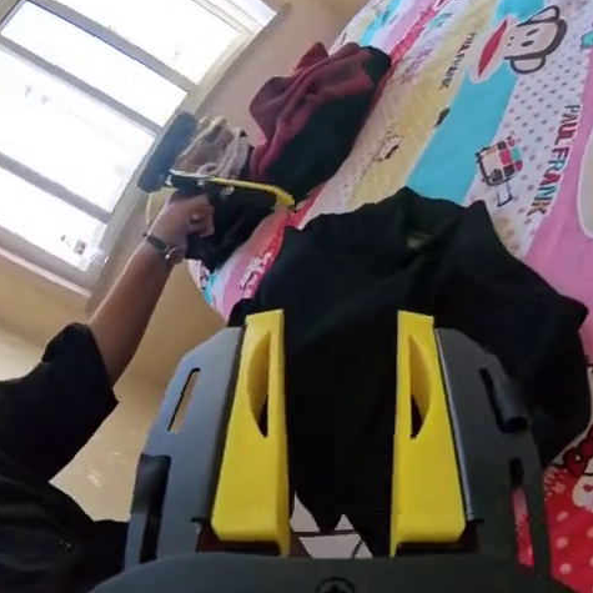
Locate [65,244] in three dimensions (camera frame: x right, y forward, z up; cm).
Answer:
(-110.3, 146.9, 26.5)

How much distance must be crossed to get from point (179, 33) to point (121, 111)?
499 mm

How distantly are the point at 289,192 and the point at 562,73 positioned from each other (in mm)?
518

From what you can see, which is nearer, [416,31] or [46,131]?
[416,31]

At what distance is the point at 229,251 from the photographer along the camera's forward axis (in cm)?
83.8

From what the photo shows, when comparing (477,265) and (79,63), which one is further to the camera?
(79,63)

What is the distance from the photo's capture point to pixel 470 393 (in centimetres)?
7.8

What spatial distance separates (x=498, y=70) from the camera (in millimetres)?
390

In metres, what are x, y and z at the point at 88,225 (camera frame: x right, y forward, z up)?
(-0.995, 1.498, 0.349)

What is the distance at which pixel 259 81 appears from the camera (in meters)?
1.46

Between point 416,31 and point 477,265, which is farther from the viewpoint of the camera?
point 416,31

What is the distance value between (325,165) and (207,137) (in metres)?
0.29

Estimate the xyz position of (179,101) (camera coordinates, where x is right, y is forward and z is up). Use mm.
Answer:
(-587, 1536, 955)

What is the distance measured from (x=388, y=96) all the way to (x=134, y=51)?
1436mm

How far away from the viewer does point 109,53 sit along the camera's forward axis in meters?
1.30

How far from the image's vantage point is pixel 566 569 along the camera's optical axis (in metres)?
0.12

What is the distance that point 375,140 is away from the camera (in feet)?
1.82

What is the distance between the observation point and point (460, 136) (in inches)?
15.63

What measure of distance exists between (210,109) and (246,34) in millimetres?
492

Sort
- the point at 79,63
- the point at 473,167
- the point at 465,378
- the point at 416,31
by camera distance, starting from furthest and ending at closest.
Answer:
the point at 79,63 → the point at 416,31 → the point at 473,167 → the point at 465,378

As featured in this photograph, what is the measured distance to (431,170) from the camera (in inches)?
16.08

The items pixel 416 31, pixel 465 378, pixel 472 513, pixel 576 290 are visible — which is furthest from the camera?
pixel 416 31

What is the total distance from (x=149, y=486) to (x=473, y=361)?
0.287ft
